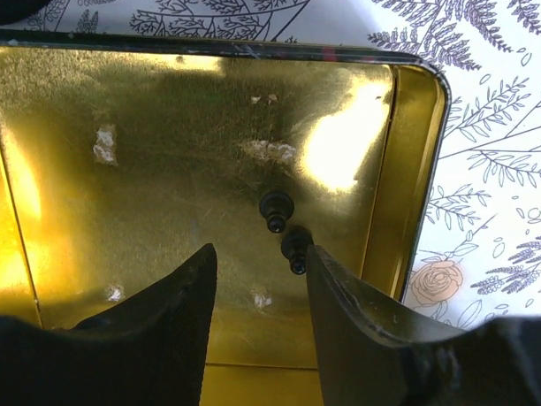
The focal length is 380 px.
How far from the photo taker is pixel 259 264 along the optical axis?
19.2 cm

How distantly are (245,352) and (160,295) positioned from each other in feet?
0.450

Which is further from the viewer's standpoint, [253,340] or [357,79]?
[253,340]

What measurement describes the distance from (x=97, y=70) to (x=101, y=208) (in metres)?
0.063

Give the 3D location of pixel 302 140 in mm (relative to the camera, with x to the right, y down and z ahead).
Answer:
(14, -27, 165)

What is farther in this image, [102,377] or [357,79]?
[357,79]

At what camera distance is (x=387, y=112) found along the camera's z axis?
160mm

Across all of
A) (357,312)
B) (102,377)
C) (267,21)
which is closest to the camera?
(102,377)

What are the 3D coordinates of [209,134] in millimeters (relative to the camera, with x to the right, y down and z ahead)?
(-27, -29, 165)

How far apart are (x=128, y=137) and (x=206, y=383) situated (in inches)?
5.24

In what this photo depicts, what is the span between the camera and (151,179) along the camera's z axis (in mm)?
173

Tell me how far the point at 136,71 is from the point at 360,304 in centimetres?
12.7

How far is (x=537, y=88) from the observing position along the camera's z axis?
16.1cm

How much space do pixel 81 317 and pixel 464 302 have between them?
0.676 ft

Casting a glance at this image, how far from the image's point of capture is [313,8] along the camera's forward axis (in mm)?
149

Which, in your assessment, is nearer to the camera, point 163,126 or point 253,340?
point 163,126

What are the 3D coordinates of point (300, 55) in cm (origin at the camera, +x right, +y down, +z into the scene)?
(0.8, -4.0, 10.4)

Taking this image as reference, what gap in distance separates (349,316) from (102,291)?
16.0cm

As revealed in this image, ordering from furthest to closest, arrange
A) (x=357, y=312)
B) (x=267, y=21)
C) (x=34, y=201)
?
(x=34, y=201) → (x=267, y=21) → (x=357, y=312)

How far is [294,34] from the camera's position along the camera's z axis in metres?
0.153

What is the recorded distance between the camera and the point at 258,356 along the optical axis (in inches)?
8.44

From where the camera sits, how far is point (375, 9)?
149 mm

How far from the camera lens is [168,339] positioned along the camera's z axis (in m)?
0.072
